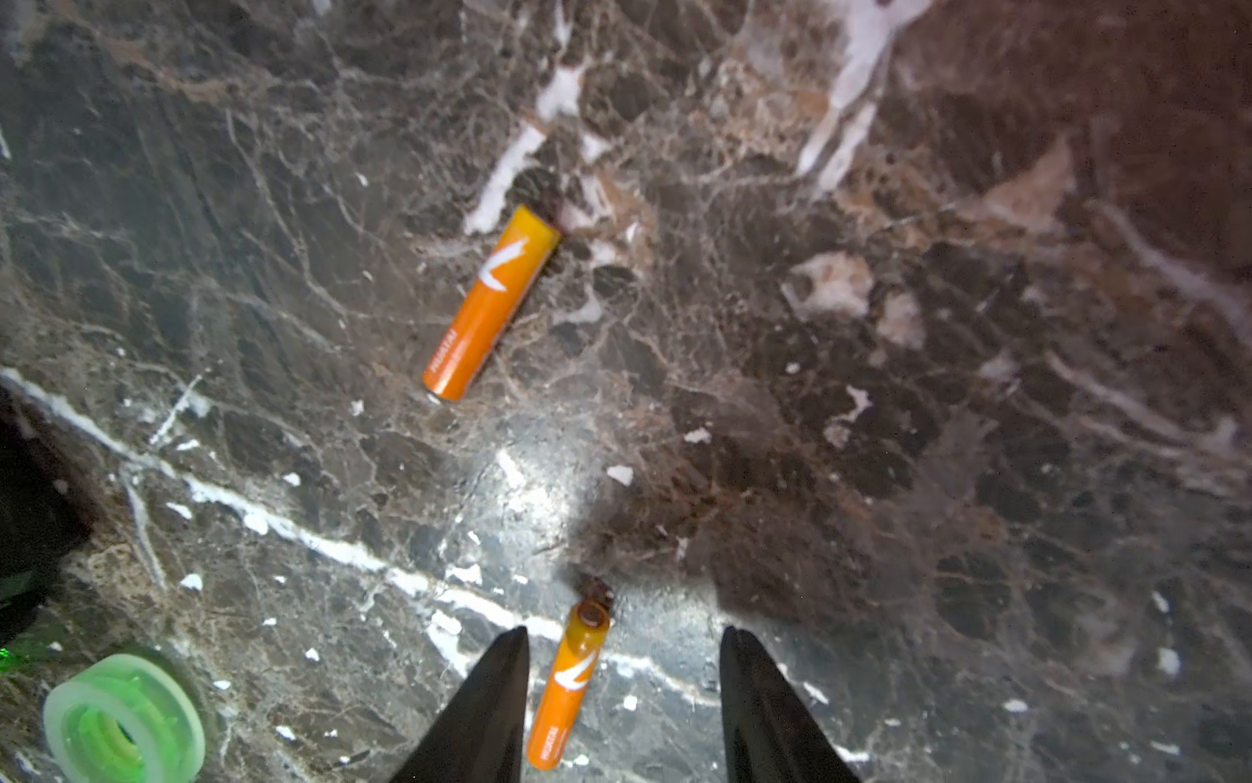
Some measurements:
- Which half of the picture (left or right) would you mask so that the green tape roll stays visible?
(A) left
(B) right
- (B)
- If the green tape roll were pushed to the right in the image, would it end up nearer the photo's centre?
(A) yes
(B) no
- (A)
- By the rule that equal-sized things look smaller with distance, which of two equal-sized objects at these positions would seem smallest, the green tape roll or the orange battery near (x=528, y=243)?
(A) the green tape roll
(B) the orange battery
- (A)
